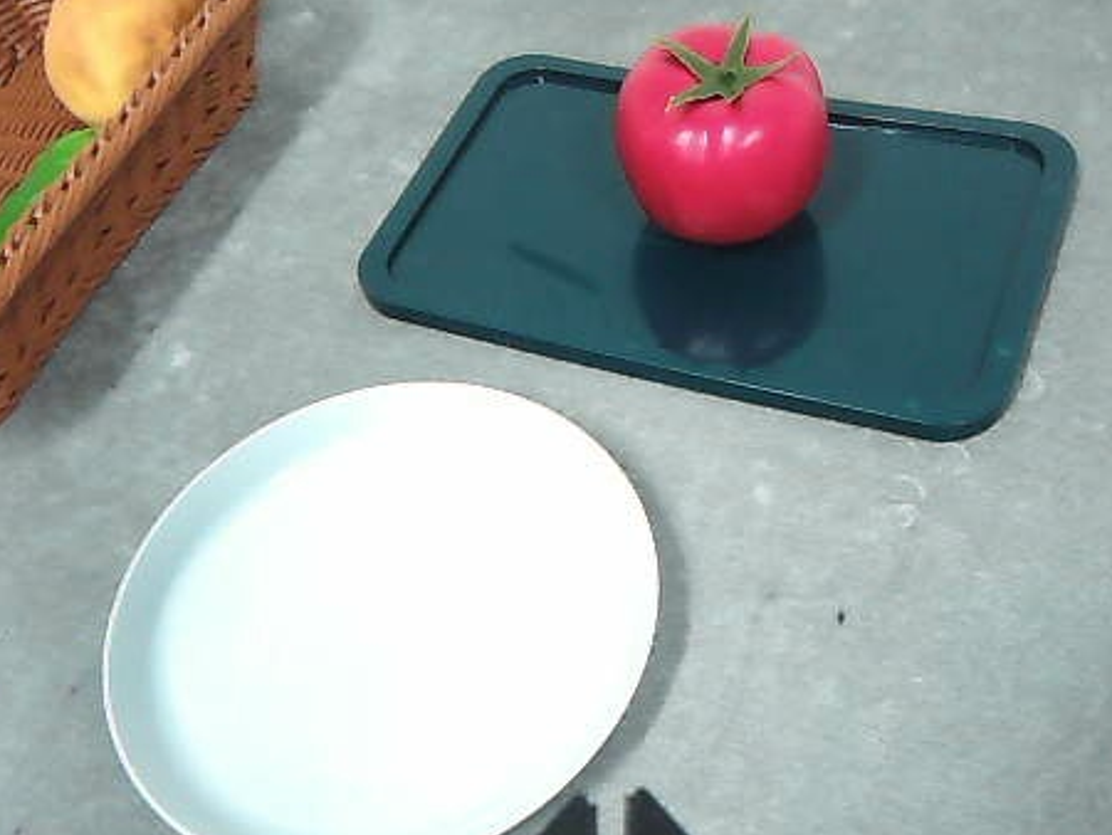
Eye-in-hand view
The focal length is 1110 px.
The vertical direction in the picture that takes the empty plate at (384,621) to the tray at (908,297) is up.
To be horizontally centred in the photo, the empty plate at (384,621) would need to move right.
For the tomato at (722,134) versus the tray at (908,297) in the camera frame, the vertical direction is up.
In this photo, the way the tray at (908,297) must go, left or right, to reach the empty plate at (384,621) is left.
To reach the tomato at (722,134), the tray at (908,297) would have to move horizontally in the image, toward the left.
